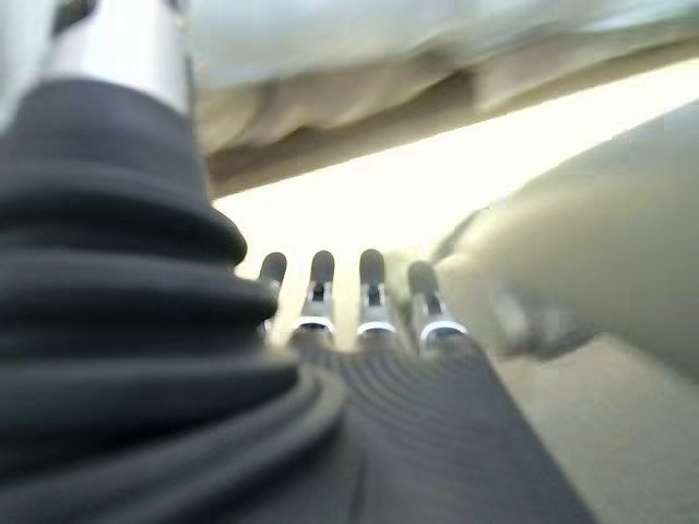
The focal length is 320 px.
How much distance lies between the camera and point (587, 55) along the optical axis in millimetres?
357

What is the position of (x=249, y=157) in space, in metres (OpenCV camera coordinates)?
(-0.089, -0.138, 0.422)

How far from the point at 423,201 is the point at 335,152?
0.179 m

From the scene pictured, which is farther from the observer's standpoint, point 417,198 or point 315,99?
point 417,198

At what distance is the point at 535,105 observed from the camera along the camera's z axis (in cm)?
41.6

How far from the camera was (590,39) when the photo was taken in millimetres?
340

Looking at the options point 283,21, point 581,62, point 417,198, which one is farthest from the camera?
point 417,198

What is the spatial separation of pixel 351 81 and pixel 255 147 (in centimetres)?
15.7

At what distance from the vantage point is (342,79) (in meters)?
0.299

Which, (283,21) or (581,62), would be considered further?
(581,62)

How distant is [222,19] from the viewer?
22.5 cm

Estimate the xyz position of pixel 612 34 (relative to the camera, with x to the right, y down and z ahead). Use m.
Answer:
(0.314, -0.246, 0.339)

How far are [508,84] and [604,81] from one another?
0.484ft

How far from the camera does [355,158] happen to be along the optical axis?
1.453 ft

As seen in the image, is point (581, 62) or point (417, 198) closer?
point (581, 62)

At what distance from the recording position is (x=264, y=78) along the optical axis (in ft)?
0.900

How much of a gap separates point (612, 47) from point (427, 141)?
214 millimetres

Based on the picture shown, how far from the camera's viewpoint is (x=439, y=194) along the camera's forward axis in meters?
0.517

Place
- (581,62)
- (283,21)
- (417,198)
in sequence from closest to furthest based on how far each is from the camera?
(283,21)
(581,62)
(417,198)

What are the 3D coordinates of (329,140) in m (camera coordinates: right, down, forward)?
(0.013, -0.153, 0.404)

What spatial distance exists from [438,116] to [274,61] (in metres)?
0.229

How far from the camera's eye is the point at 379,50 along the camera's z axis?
28.1 cm
